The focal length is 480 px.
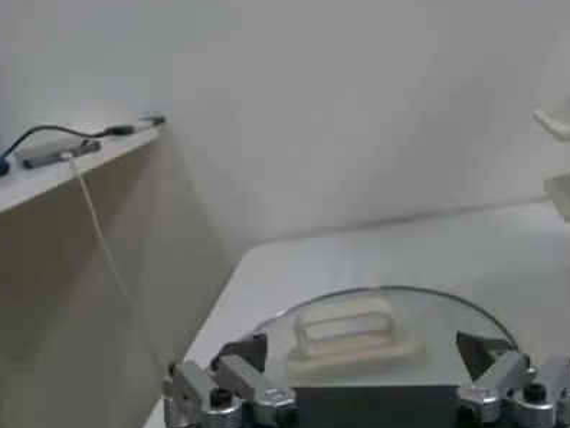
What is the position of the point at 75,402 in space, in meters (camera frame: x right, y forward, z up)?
(-0.411, 0.967, -0.374)

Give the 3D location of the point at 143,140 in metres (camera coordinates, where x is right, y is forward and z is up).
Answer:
(-0.194, 0.688, 0.101)

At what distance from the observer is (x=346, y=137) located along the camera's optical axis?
0.688 m

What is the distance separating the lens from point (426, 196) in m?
0.692

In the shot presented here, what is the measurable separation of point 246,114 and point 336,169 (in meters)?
0.152

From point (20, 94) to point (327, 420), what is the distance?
30.66 inches

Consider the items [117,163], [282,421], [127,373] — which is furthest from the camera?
[127,373]

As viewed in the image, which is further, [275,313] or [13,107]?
[13,107]

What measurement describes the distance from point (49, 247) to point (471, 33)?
746 millimetres

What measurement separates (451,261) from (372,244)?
0.129 m

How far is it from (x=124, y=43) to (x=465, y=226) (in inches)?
21.53

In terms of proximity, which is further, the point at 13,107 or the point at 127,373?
the point at 127,373

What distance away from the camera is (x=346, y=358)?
393mm

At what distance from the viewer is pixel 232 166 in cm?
73.8

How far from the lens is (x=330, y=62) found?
65.8 centimetres

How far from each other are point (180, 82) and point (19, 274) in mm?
466

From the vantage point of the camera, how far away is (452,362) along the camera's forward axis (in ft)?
1.282

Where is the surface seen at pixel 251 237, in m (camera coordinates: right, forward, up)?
(-0.052, 0.771, -0.037)

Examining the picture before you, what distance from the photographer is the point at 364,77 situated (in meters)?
0.655

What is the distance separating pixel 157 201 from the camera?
0.783 meters

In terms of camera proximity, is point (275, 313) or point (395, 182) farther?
point (395, 182)

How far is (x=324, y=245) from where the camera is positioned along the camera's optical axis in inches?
27.53

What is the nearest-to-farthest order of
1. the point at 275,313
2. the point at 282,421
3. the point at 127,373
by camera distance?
the point at 282,421, the point at 275,313, the point at 127,373
